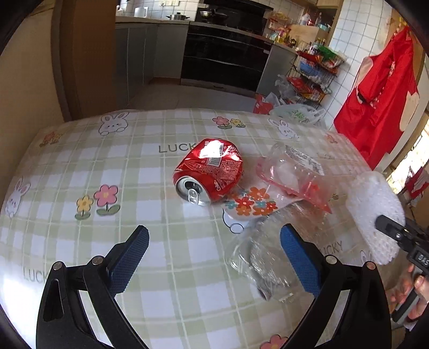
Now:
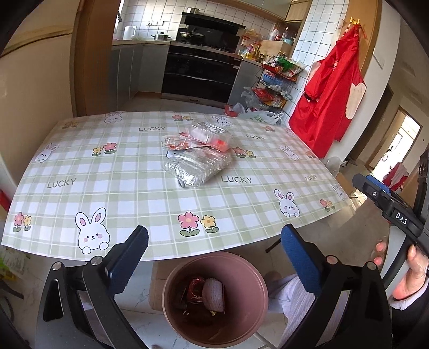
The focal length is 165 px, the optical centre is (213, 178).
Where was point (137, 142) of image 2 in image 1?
[158, 184]
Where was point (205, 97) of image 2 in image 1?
[231, 84]
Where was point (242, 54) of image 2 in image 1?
[271, 38]
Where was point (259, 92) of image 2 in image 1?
[295, 82]
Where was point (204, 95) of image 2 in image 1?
[230, 82]
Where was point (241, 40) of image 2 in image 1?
[269, 22]
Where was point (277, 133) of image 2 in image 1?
[339, 146]
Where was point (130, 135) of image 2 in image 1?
[143, 165]
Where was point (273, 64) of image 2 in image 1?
[310, 52]
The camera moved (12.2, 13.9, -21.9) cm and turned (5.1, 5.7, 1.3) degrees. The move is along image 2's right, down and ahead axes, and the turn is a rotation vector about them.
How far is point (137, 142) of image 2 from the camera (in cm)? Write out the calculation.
Same point in image 1: (158, 184)
Lens distortion: too large to triangulate
Estimated depth ≈ 44.9 cm
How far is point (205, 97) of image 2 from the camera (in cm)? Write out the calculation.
Same point in image 1: (231, 84)
Lens distortion: too large to triangulate
Estimated depth ≈ 203.9 cm
